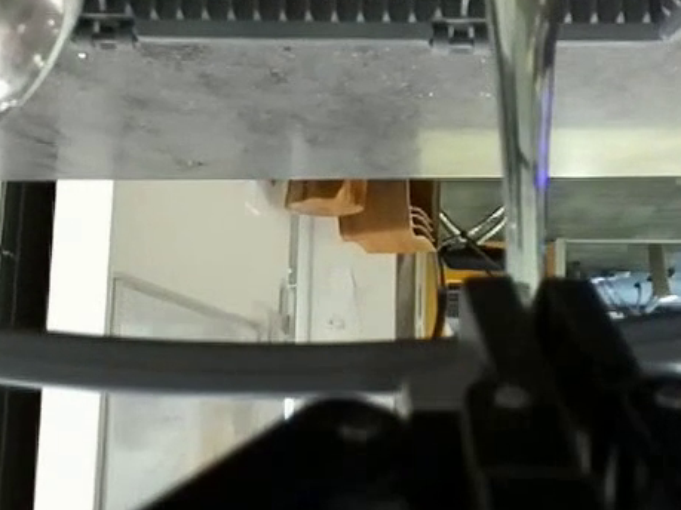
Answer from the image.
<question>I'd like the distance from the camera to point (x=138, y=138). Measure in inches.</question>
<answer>37.6 in</answer>
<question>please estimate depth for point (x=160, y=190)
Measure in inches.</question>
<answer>118.8 in</answer>
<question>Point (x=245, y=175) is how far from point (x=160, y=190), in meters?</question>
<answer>1.958 m</answer>
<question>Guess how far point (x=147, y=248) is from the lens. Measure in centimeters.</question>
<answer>290.1 cm</answer>
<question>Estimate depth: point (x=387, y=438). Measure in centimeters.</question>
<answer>12.0 cm</answer>
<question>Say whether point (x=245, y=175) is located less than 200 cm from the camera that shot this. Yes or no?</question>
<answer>yes</answer>
